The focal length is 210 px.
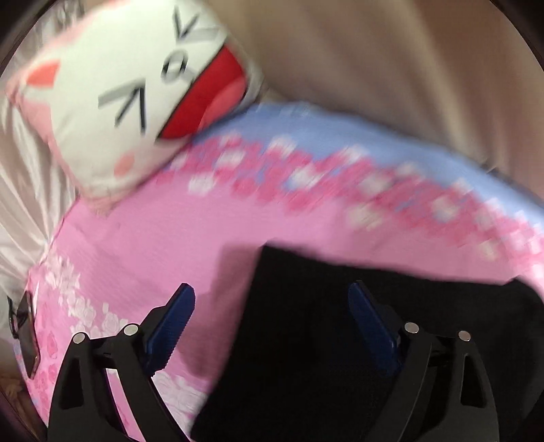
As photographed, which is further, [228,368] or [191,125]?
[191,125]

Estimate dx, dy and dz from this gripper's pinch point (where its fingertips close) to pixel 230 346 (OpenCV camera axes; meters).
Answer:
(-0.031, 0.055, 0.008)

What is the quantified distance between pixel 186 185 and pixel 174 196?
2.1 centimetres

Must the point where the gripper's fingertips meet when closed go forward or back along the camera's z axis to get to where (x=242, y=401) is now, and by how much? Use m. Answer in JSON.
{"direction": "back", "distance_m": 0.026}

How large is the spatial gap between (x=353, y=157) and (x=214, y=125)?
24.6 cm

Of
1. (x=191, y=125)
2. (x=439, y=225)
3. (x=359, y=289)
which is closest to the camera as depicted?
(x=359, y=289)

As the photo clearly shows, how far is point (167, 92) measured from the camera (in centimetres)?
20.2

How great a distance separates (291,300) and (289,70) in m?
0.34

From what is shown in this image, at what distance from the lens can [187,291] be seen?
10.6cm

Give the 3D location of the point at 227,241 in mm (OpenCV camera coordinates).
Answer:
(-42, 13, 196)

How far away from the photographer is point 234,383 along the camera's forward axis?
0.379ft

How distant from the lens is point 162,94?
200 millimetres

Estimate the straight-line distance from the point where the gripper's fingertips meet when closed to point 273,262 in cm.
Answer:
4.1

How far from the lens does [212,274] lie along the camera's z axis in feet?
0.58

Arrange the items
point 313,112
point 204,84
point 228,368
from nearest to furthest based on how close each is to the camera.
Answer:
point 228,368 < point 204,84 < point 313,112

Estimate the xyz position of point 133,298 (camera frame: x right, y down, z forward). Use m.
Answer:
(-0.135, 0.068, 0.163)

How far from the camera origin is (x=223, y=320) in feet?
0.50

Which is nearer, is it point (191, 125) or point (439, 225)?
point (439, 225)

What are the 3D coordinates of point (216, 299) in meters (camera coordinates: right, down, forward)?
(-0.046, 0.059, 0.162)

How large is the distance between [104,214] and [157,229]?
12.5cm

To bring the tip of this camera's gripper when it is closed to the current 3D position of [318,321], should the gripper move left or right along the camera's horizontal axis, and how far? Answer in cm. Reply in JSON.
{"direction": "right", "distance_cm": 3.2}

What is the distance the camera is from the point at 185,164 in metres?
0.28

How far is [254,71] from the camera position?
286 mm

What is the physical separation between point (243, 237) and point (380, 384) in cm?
17.1

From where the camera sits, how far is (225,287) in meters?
0.17

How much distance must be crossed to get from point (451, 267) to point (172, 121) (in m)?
0.38
